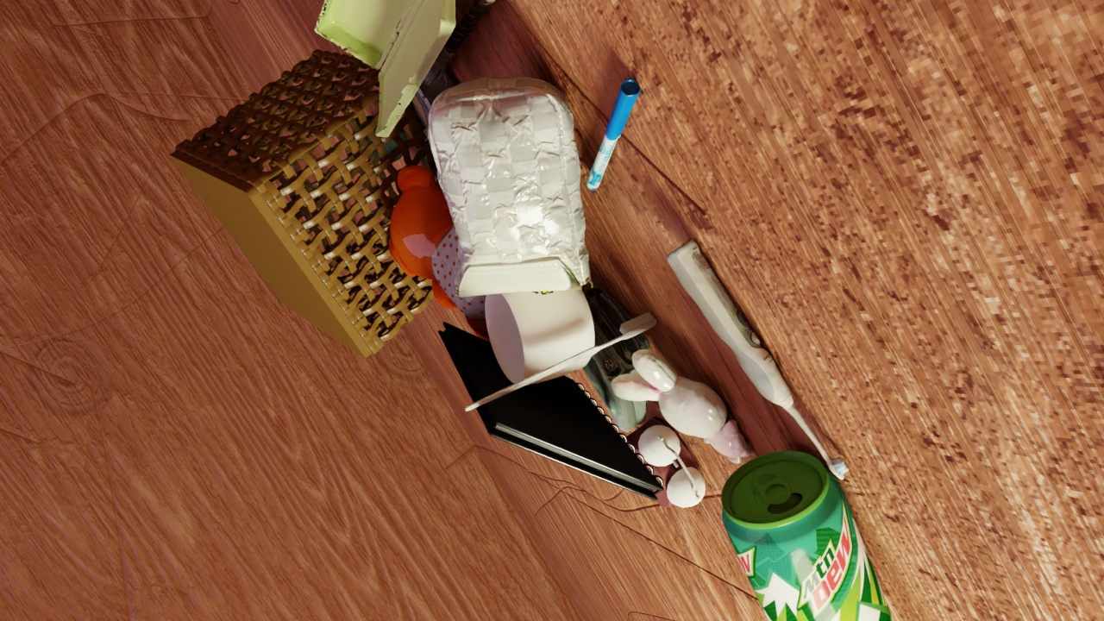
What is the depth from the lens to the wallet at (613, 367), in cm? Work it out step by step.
Edges: (592, 286), (631, 431)
True span parallel to the image plane ≈ 14.3 cm
Span in pixels = √((631 − 592)² + (431 − 286)²) = 150 px
Focal length ≈ 790 px
Depth = focal length × true span ÷ span in pixels = 790 × 14.3 ÷ 150 = 75.3 cm
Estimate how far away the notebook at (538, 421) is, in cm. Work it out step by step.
Edges: (444, 324), (663, 489)
True span parallel to the image plane ≈ 24.9 cm
Span in pixels = √((663 − 444)² + (489 − 324)²) = 274 px
Depth = focal length × true span ÷ span in pixels = 790 × 24.9 ÷ 274 = 71.8 cm
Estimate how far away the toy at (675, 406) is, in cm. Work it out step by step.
Edges: (620, 374), (752, 455)
True span parallel to the image plane ≈ 12.7 cm
Span in pixels = √((752 − 620)² + (455 − 374)²) = 155 px
Depth = focal length × true span ÷ span in pixels = 790 × 12.7 ÷ 155 = 64.7 cm
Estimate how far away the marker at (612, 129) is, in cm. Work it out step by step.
Edges: (635, 79), (587, 188)
True span parallel to the image plane ≈ 8.2 cm
Span in pixels = √((635 − 587)² + (188 − 79)²) = 119 px
Depth = focal length × true span ÷ span in pixels = 790 × 8.2 ÷ 119 = 54.4 cm
